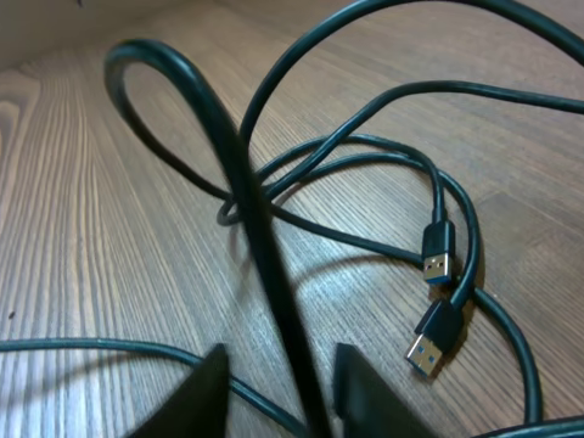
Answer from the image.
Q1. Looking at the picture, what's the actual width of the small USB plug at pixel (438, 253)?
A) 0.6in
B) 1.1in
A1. A

